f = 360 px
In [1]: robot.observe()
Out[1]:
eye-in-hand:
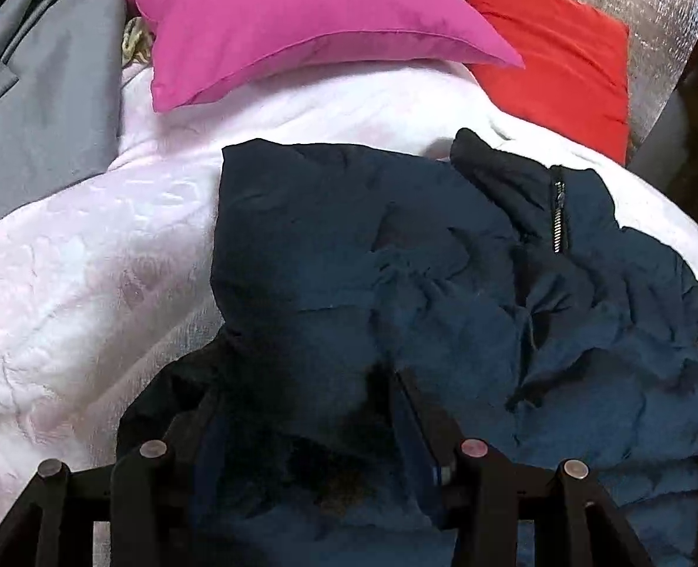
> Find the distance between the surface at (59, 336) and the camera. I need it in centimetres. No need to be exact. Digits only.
16
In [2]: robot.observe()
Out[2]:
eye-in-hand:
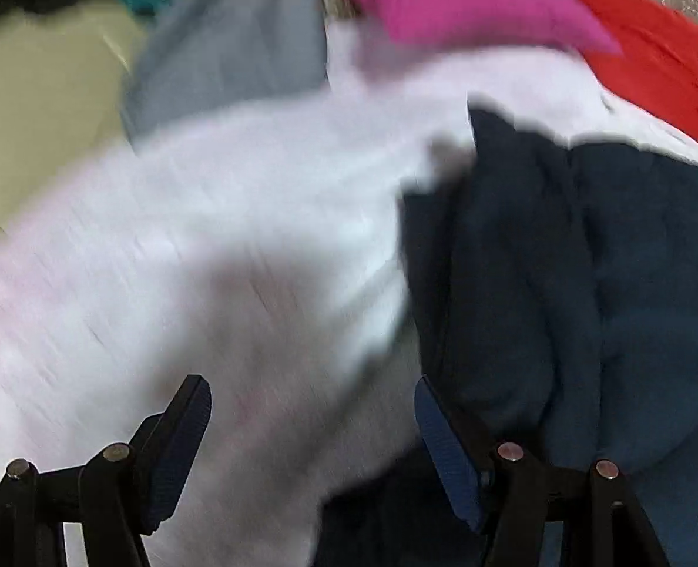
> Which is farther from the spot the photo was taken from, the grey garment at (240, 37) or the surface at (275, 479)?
grey garment at (240, 37)
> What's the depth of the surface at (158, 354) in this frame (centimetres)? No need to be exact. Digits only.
19
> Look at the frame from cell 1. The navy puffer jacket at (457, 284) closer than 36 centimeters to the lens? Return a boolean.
true
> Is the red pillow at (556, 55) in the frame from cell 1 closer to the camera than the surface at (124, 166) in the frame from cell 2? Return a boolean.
false
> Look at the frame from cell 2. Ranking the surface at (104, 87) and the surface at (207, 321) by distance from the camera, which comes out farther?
surface at (104, 87)
